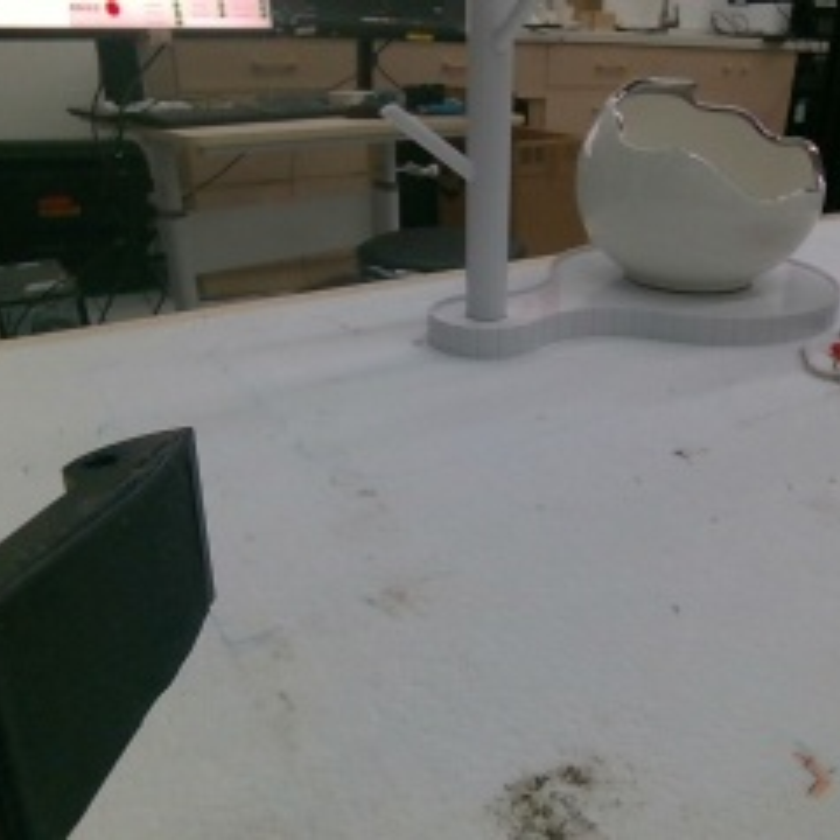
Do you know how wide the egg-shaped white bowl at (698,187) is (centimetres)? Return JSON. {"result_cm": 12.2}
